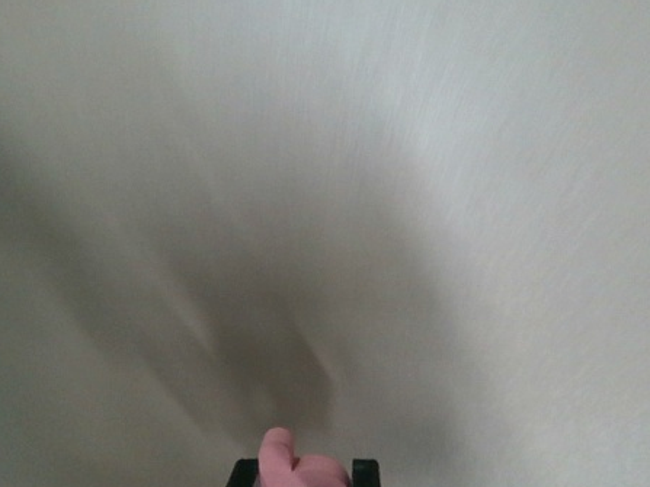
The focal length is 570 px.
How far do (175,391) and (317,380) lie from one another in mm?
43

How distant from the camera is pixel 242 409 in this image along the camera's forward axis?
0.17 m

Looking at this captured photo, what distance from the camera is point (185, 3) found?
0.509 feet

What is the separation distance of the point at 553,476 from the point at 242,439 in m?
0.10

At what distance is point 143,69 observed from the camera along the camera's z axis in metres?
0.16

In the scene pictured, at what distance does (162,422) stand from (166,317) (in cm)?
3.3

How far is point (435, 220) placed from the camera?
16.1cm

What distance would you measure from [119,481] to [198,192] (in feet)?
0.31

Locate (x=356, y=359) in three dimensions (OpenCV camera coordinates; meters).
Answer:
(0.010, 0.035, 0.167)

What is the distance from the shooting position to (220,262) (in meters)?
0.16

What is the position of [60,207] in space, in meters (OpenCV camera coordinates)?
(-0.075, -0.010, 0.163)

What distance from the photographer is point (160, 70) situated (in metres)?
0.16

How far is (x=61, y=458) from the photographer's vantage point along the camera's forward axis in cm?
17.3

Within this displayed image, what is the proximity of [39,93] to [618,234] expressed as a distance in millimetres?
167

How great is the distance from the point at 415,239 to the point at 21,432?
13.5cm

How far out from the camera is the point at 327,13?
15.4 cm

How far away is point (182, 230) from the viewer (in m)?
0.16

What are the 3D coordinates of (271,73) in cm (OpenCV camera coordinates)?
(-1.5, -4.6, 15.7)
